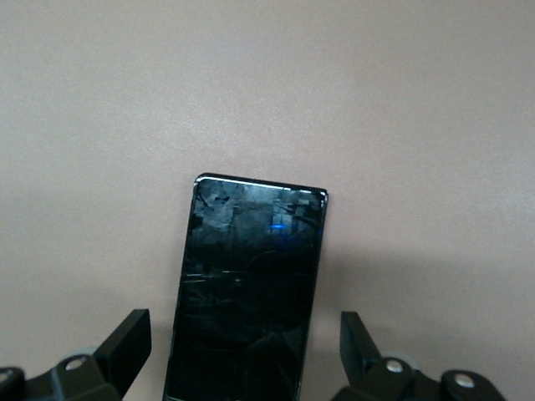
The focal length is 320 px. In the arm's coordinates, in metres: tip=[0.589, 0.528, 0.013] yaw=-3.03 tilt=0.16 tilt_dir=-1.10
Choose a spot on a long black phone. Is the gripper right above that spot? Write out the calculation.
Long black phone: pixel (246, 285)
Where the gripper would land: (249, 317)
Error right in the image ~ -0.001 m
Error up in the image ~ 0.016 m
Image right, in the arm's axes = (cos(yaw), sin(yaw)) = (cos(-3.03), sin(-3.03)) = (-0.994, -0.111)
Image up, in the arm's axes = (-sin(yaw), cos(yaw)) = (0.111, -0.994)
Move = error right * image right + error up * image up = -0.001 * (-0.994, -0.111) + 0.016 * (0.111, -0.994) = (0.003, -0.016) m
Goal = tip + move = (0.589, 0.528) + (0.003, -0.016) = (0.592, 0.512) m
Length of the move = sqrt(0.003**2 + (-0.016)**2) = 0.016 m
Lined up (within 0.02 m)? 0.016 < 0.02, so yes
